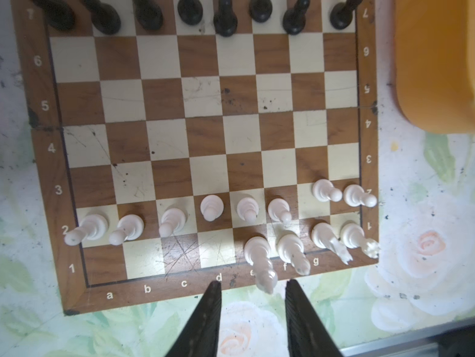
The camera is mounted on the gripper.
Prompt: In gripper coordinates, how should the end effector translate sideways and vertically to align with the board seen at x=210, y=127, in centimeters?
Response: left 2.9 and up 5.2

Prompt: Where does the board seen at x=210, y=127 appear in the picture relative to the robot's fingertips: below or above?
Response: above

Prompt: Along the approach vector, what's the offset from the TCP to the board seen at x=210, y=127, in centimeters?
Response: 8.2

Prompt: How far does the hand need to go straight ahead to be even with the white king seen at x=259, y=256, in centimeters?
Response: 3.9

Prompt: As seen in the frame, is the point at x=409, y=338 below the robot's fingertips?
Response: yes

